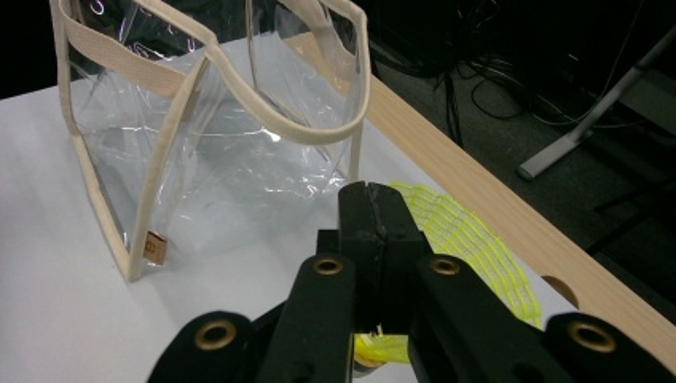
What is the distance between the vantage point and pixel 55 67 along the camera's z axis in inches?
39.37

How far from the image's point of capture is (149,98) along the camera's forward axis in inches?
15.67

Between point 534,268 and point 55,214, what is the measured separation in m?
0.501

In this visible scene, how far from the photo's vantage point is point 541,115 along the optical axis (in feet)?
5.097

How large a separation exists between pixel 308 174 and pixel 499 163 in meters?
1.172

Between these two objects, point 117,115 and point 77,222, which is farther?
point 117,115

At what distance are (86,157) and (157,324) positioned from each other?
205 mm

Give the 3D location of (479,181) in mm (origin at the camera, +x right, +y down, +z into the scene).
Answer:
(186, -13, 454)

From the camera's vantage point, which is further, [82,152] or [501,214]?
[501,214]

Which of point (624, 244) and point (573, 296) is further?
point (624, 244)

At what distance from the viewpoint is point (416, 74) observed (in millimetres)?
1621

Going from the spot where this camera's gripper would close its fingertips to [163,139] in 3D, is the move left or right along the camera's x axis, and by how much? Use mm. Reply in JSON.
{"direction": "left", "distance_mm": 129}

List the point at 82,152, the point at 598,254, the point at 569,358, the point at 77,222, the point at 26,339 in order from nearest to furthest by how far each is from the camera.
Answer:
1. the point at 569,358
2. the point at 26,339
3. the point at 77,222
4. the point at 82,152
5. the point at 598,254

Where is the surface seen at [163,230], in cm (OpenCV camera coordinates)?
(-13.9, 3.2, 27.6)

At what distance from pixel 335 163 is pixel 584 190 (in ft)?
4.341

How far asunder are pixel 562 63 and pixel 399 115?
132.3cm

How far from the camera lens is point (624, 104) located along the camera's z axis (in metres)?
1.296

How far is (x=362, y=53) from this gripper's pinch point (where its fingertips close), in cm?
14.3

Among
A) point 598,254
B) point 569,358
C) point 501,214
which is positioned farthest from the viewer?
point 598,254

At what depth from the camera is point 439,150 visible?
0.479 metres

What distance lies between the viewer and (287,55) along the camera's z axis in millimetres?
504

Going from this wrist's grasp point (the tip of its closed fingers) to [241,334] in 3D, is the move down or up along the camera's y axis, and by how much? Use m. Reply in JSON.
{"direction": "down", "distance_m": 0.018}

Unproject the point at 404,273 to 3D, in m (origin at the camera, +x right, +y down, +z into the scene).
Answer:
(0.016, 0.020, 0.083)

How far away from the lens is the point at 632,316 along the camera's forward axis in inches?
14.39

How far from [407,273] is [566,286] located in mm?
387

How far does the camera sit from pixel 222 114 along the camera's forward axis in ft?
1.422

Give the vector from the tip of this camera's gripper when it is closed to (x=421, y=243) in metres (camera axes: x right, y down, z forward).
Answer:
(0.011, 0.006, -0.029)
